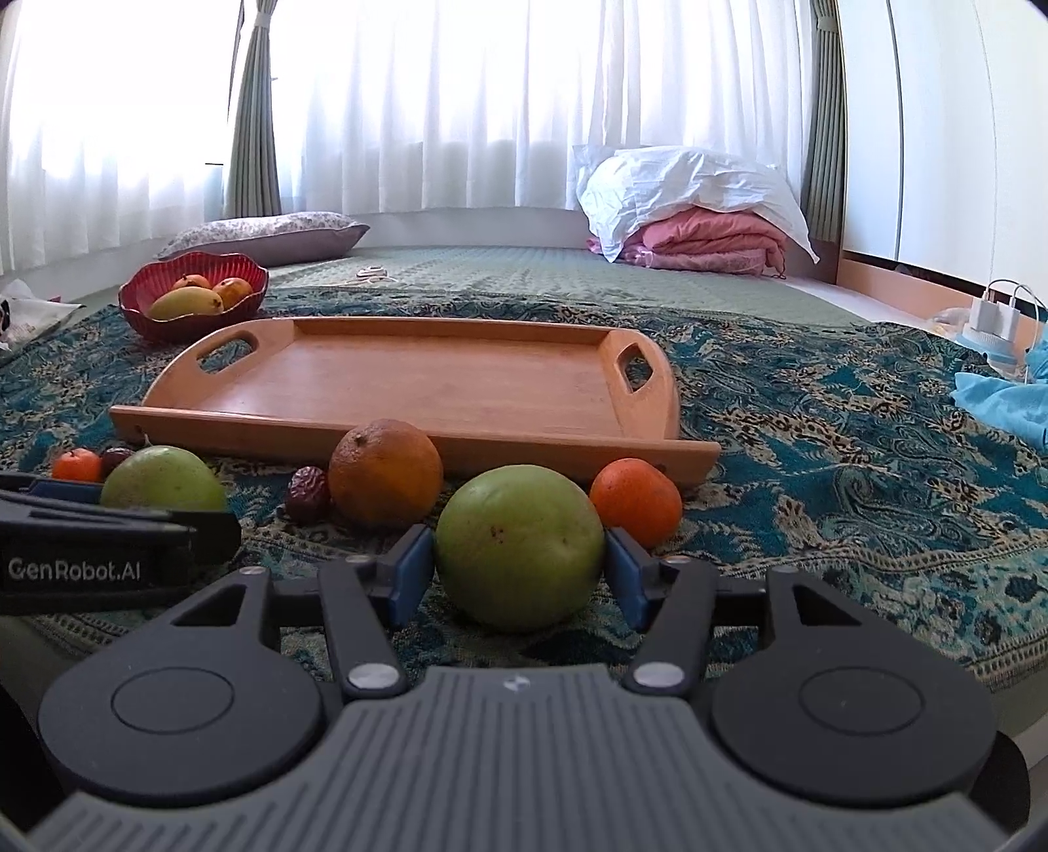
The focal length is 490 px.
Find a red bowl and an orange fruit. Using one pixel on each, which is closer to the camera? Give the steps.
Red bowl: pixel (154, 279), depth: about 53.3 cm
Orange fruit: pixel (631, 495), depth: about 18.8 cm
Depths: 18.8 < 53.3
Answer: orange fruit
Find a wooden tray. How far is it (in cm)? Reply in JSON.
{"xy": [496, 392], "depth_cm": 33.9}
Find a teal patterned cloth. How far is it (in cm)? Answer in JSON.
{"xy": [853, 471], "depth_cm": 22.7}
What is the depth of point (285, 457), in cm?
24.6
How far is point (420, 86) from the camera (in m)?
1.475
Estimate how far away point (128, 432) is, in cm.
24.8
